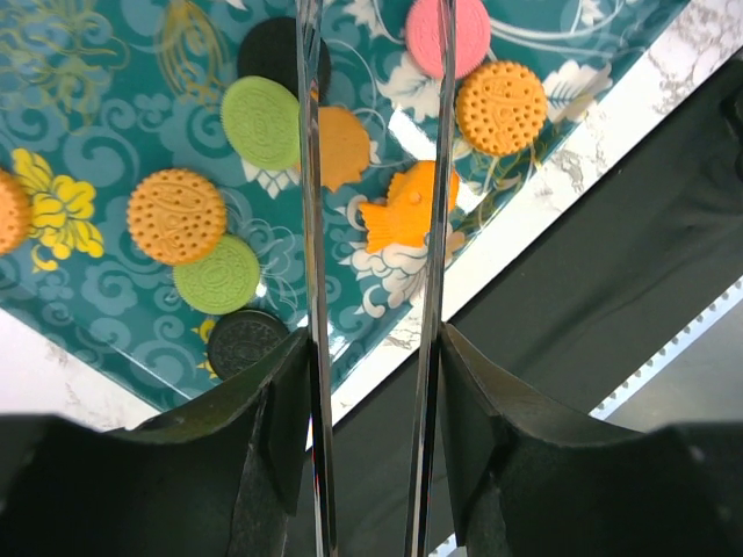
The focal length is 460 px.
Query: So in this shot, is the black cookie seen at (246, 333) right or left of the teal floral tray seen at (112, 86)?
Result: right
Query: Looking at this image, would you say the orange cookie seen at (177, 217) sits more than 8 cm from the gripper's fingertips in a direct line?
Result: yes
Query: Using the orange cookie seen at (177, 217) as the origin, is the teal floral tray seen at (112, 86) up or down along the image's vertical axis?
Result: up
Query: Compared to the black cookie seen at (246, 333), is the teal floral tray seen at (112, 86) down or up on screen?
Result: up
